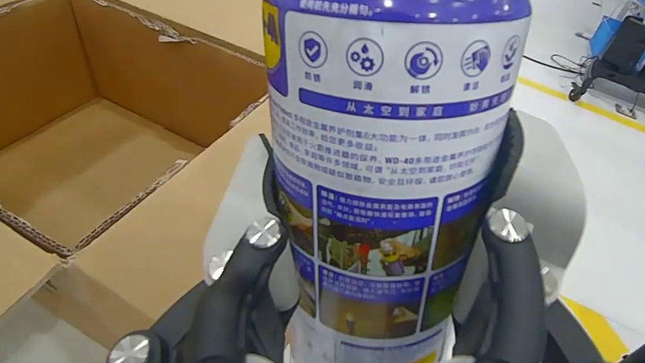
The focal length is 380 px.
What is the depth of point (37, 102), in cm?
42.7
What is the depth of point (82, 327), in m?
0.289
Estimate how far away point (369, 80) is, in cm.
7.1
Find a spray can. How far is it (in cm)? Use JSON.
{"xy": [391, 90], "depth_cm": 7.2}
